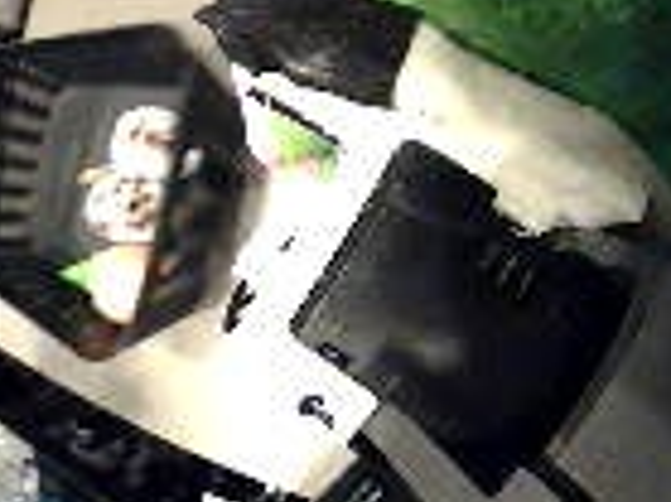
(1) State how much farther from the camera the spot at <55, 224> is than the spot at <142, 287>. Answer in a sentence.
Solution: That's about 17.1 cm.
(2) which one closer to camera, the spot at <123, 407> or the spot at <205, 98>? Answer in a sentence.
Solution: The spot at <205, 98> sits closer.
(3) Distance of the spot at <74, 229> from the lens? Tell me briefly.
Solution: Approximately 40.5 cm.
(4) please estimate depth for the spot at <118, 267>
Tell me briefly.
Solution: Approximately 30.3 cm.
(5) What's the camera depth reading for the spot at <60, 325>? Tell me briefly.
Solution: Looks like 27.6 cm.
